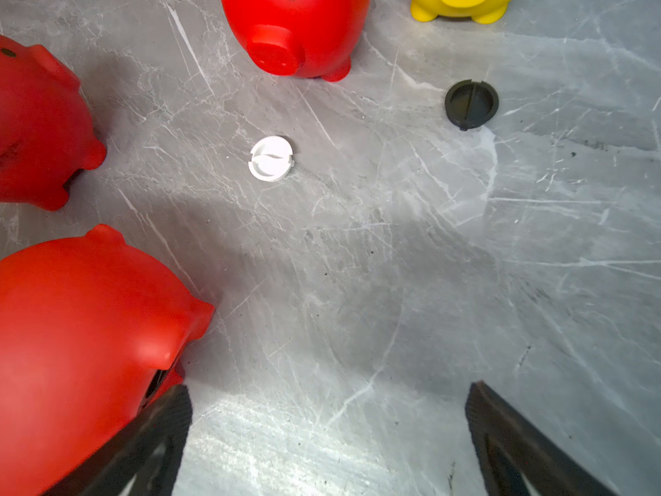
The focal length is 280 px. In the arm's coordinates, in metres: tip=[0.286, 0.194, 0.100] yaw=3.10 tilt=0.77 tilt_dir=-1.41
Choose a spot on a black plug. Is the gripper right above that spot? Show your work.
Black plug: pixel (470, 104)
Spot straight below the gripper: (356, 367)
Gap right in the image ~ 0.086 m
Gap up in the image ~ 0.166 m
Image right, in the arm's axes = (cos(yaw), sin(yaw)) = (cos(3.10), sin(3.10)) = (-0.999, 0.042)
Image up, in the arm's axes = (-sin(yaw), cos(yaw)) = (-0.042, -0.999)
Move = gap right * image right + gap up * image up = 0.086 * (-0.999, 0.042) + 0.166 * (-0.042, -0.999) = (-0.093, -0.162) m
Goal = tip + move = (0.286, 0.194) + (-0.093, -0.162) = (0.193, 0.032) m
Distance to move = sqrt((-0.093)**2 + (-0.162)**2) = 0.187 m
Lined up (within 0.02 m)? 0.187 >= 0.02, so no
